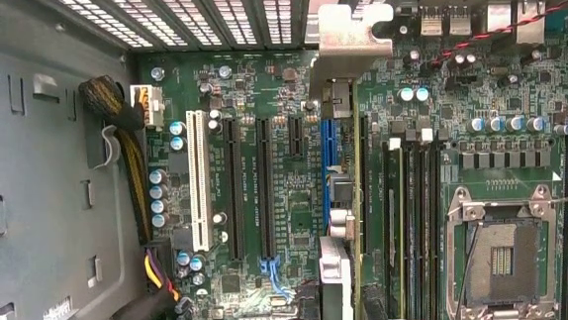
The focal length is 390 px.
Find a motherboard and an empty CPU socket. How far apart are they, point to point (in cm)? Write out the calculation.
Motherboard: at (247, 183), depth ≈ 25.1 cm
Empty CPU socket: at (500, 259), depth ≈ 26.2 cm
Difference across the image ≈ 17.6 cm
Depth difference = 26.2 − 25.1 = 1.1 cm
Total distance = √(difference across the image² + depth difference²) = √(17.6² + 1.1²) = 17.6 cm
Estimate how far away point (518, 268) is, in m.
0.26
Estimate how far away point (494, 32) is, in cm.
20.9
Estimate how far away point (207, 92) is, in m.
0.24
